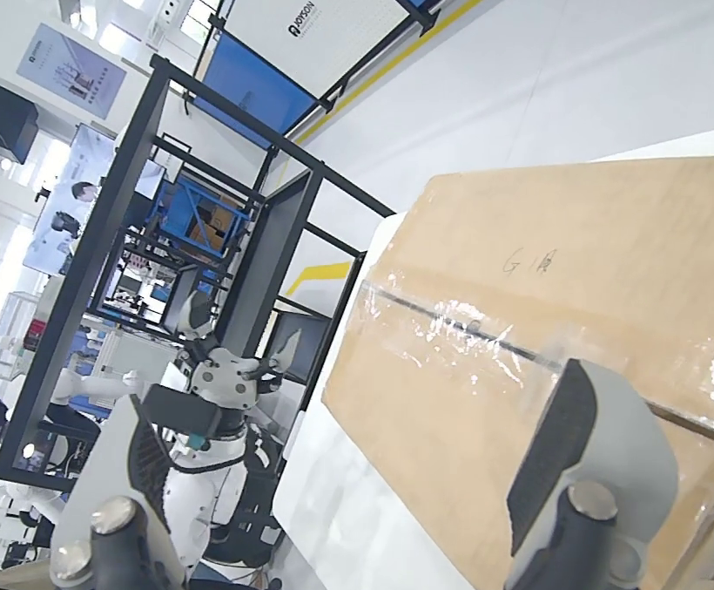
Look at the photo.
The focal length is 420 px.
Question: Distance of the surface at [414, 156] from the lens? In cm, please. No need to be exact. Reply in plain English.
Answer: The surface at [414, 156] lies at roughly 225 cm from the camera.

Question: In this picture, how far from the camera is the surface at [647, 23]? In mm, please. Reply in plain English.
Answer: Relative to the camera, the surface at [647, 23] sits at a depth of 1356 mm.

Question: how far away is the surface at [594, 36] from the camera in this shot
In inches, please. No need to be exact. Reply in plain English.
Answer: The distance between the lens and the surface at [594, 36] is 61 in.

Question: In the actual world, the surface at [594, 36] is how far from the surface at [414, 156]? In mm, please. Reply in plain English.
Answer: A straight line from the surface at [594, 36] to the surface at [414, 156] would be 938 mm long.

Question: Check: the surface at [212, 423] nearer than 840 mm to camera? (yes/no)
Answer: yes

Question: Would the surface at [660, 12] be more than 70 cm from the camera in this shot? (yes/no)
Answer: yes

